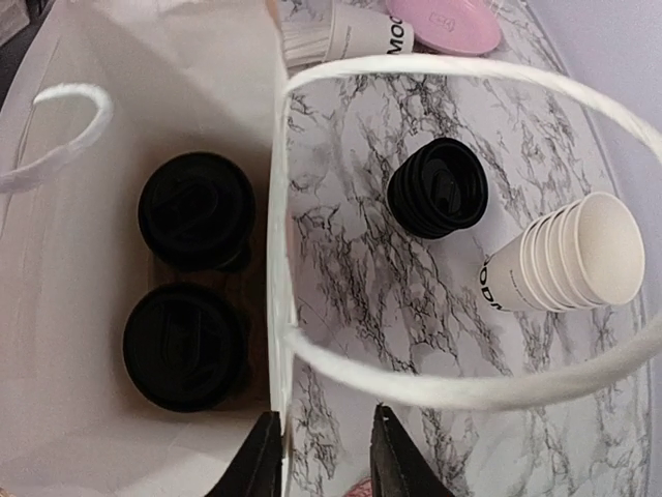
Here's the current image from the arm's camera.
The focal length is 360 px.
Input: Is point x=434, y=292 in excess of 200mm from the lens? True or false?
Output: true
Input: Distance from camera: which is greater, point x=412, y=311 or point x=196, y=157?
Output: point x=412, y=311
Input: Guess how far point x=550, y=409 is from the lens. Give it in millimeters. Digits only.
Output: 339
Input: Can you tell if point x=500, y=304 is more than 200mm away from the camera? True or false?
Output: true
